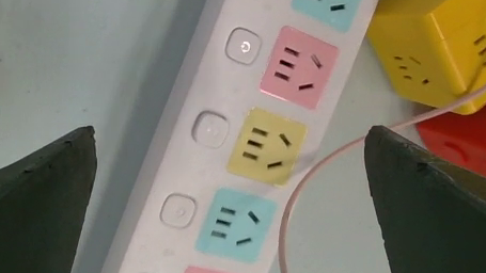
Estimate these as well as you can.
**Would the yellow cube at column 452, row 27 survive a crop that discards everything to the right of the gripper?**
no

**Measuring the yellow cube at column 452, row 27's sideways offset from the gripper along the camera's left-to-right axis, is it negative or positive?**
positive

